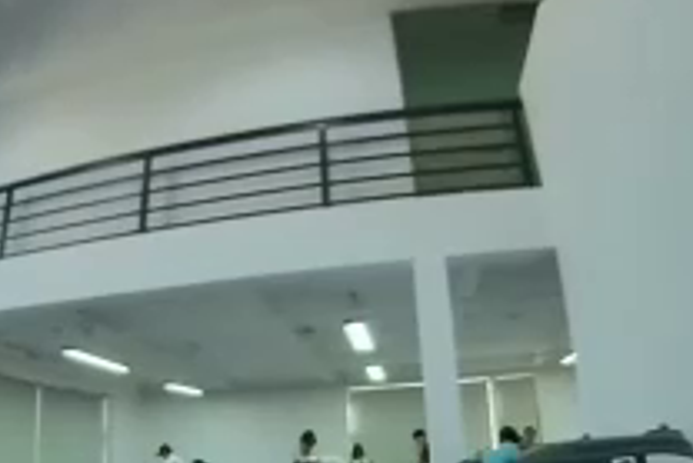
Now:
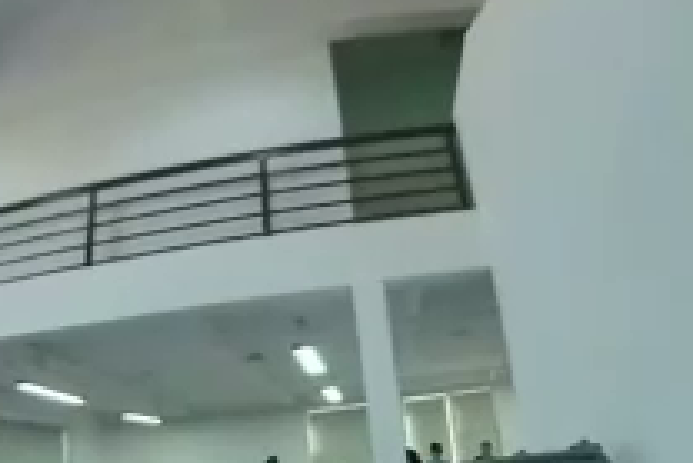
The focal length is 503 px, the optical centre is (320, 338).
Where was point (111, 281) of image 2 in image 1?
[163, 249]
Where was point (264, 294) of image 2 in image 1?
[321, 267]
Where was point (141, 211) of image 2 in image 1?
[196, 179]
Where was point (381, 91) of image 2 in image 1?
[443, 63]
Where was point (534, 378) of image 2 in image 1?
[596, 362]
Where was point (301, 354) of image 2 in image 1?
[351, 330]
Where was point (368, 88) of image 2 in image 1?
[430, 59]
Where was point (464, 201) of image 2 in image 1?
[529, 178]
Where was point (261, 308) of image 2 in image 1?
[316, 280]
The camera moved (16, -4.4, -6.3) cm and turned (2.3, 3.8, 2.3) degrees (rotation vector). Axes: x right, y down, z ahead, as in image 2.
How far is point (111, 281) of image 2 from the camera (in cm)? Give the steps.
Same point in image 1: (163, 249)
Lens distortion: too large to triangulate
Depth by eye ≈ 357.3 cm
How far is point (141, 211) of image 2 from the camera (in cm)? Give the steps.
Same point in image 1: (196, 179)
Lens distortion: too large to triangulate
Depth by eye ≈ 381.2 cm
